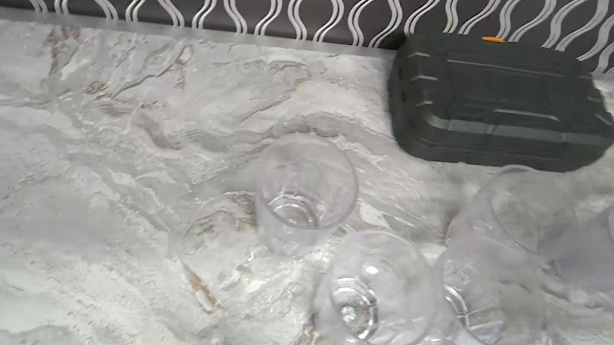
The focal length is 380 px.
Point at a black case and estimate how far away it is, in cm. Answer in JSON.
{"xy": [487, 102], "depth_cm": 41.4}
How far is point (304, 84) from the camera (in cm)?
47.0
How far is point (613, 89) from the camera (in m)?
0.576
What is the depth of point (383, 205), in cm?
41.4
